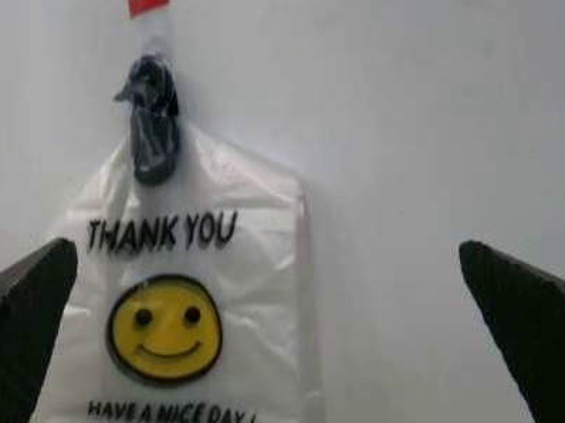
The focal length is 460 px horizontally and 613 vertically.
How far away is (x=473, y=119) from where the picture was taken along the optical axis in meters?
0.45

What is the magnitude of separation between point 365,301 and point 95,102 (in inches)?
13.53

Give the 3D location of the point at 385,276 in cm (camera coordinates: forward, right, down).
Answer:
(46.2, 9.8, 4.7)

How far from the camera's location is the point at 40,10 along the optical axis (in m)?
0.53

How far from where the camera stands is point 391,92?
45.9 cm

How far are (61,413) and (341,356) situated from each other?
321 mm

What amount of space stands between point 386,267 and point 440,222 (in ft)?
0.19

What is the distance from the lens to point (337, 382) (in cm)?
47.2

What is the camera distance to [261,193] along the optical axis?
0.46m

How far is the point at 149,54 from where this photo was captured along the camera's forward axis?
1.655ft

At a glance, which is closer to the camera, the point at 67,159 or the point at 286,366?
the point at 286,366

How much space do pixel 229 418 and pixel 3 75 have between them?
421 mm

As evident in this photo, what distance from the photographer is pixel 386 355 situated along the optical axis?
1.520 ft

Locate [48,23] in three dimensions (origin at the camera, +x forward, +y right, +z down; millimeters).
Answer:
(529, -281, -171)

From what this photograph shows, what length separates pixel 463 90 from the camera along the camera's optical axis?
1.468 ft

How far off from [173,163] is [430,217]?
0.844 feet

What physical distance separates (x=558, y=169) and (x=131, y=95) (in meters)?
0.40

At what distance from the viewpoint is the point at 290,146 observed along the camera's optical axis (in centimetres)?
47.8

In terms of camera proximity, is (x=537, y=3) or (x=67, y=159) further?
(x=67, y=159)

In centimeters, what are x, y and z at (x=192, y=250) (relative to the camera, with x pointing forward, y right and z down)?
(48.3, -9.6, 3.1)
